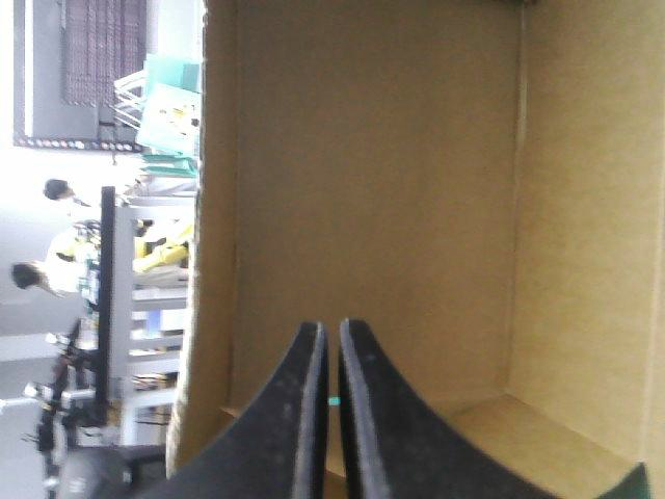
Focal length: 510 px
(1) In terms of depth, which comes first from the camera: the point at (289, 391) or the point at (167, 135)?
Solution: The point at (289, 391)
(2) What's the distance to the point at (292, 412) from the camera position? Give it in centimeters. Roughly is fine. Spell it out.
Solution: Eight centimetres
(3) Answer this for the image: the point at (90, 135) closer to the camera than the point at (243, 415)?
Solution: No
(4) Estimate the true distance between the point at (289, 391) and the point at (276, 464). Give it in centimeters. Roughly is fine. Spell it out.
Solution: Two centimetres
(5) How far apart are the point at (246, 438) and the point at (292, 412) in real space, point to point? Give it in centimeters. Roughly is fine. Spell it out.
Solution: One centimetre
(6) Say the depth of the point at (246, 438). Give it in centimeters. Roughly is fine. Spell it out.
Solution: Seven centimetres
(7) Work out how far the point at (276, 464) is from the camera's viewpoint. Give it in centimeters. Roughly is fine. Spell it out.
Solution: Six centimetres
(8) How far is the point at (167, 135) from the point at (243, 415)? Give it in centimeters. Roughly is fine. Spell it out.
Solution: Three hundred twenty-nine centimetres
